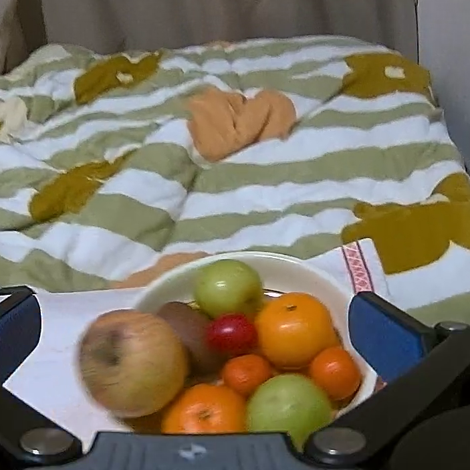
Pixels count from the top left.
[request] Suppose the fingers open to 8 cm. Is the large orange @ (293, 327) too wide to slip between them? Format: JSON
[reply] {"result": false}
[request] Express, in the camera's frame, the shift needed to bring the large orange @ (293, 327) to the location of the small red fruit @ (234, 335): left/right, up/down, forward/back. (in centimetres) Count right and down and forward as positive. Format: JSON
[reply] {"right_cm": -4.1, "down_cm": 0.7, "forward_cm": 0.5}
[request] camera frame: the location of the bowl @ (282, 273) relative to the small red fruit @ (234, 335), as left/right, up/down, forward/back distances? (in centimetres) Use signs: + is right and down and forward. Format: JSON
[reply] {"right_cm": 4.5, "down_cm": -3.2, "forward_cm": 6.8}
